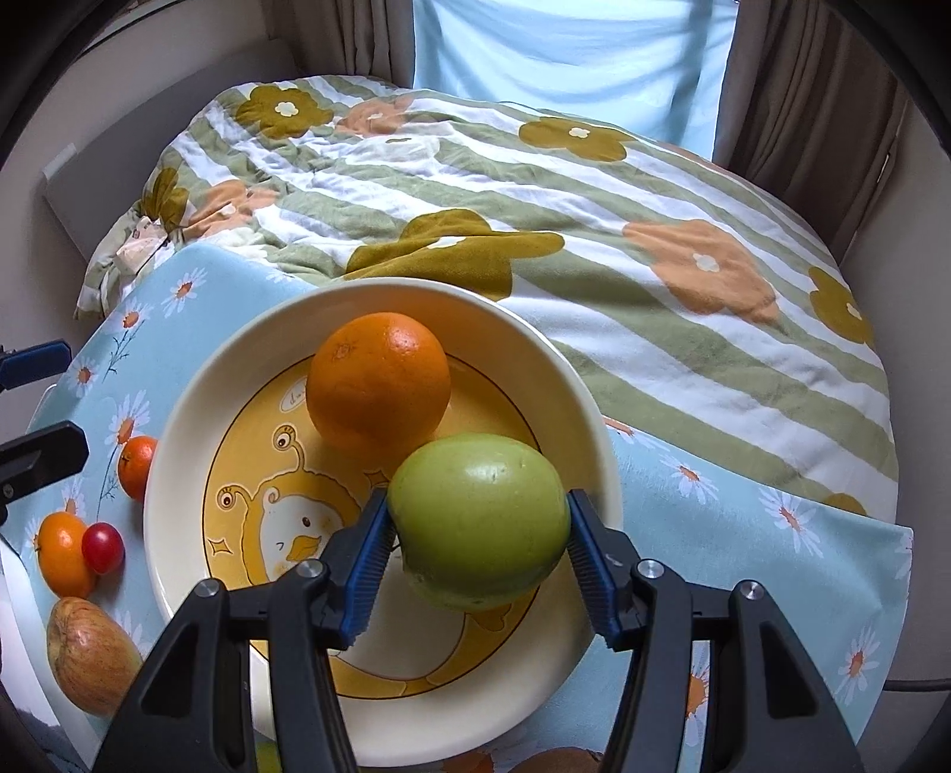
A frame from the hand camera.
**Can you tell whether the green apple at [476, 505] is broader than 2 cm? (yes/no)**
yes

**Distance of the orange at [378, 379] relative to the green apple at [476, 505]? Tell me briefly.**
About 5.4 cm.

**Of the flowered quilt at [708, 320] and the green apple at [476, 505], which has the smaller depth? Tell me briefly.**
The green apple, I think.

